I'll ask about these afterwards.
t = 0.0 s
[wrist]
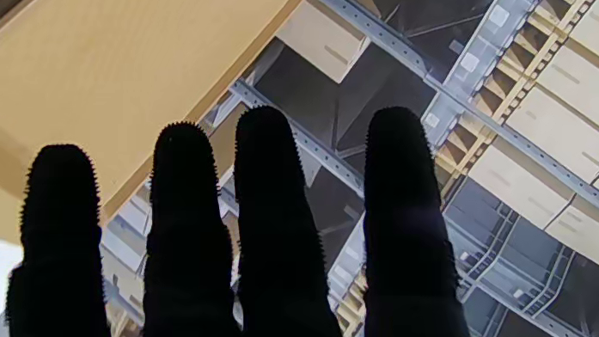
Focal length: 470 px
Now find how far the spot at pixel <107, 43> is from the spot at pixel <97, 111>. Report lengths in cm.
5.9cm
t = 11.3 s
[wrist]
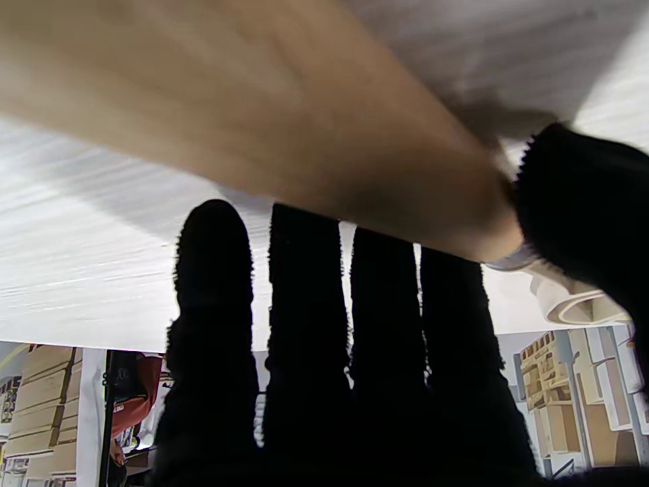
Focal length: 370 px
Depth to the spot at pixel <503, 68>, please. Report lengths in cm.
7.1cm
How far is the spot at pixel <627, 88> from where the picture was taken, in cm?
7.9cm
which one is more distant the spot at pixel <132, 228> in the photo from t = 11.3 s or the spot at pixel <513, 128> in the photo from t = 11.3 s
The spot at pixel <132, 228> in the photo from t = 11.3 s
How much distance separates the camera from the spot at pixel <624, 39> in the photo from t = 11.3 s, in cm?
6.6cm
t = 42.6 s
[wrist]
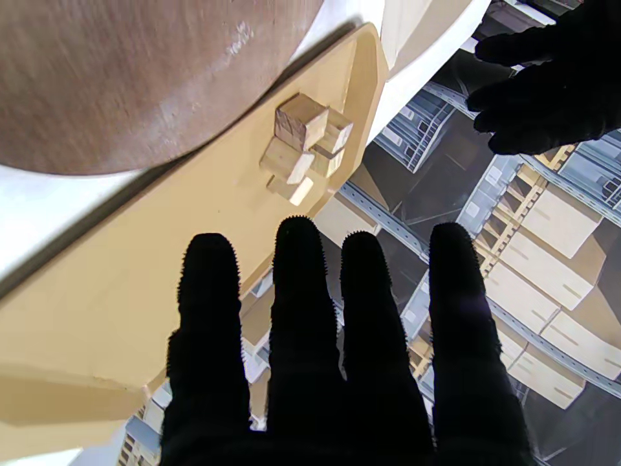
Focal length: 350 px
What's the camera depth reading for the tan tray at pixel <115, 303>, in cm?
24.6cm
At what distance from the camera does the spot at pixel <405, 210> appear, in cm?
69.8cm
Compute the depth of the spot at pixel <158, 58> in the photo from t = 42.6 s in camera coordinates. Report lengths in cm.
14.1cm
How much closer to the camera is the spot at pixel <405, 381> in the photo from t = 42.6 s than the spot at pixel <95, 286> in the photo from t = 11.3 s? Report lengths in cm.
10.2cm
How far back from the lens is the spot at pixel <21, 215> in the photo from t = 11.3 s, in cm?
11.3cm
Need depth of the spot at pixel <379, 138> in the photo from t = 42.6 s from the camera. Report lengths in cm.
73.5cm
